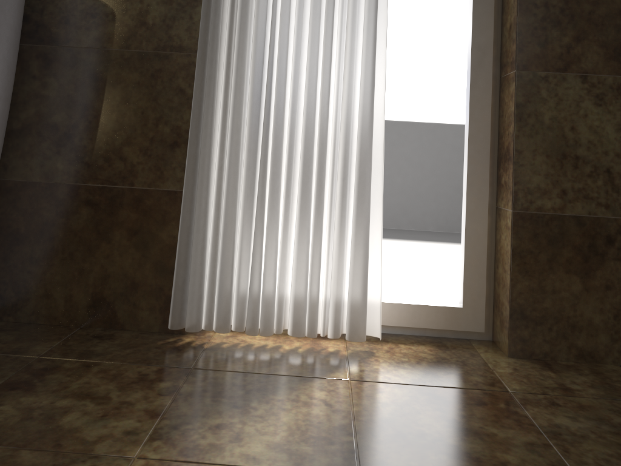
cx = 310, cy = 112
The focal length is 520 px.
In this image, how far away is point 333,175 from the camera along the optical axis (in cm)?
131

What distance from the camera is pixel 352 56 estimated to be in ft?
4.34

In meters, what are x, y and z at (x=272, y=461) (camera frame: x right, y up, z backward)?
(-0.06, -0.53, -0.79)

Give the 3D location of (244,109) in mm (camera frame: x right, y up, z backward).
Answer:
(-169, 7, -1345)

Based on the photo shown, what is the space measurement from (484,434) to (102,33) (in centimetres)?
124

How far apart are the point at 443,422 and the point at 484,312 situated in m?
0.50

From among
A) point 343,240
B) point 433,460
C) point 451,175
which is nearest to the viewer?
point 433,460

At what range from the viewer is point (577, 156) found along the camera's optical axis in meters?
1.32

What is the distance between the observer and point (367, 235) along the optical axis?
127cm

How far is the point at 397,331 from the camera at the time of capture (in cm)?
142

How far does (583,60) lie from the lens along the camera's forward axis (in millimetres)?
1344

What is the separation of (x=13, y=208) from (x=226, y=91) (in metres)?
0.63

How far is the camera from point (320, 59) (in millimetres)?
1359

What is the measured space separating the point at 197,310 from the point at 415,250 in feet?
6.34

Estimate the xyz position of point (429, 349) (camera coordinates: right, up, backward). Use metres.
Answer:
(0.30, -0.59, -1.31)

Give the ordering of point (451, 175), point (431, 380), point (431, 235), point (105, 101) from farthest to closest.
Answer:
point (451, 175) > point (431, 235) > point (105, 101) > point (431, 380)

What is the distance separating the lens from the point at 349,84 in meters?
1.31

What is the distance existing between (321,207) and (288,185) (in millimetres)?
98

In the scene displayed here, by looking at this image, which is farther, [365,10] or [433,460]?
[365,10]

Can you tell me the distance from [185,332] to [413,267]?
1.42m

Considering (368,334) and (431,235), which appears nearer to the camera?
(368,334)

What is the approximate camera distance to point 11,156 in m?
1.37
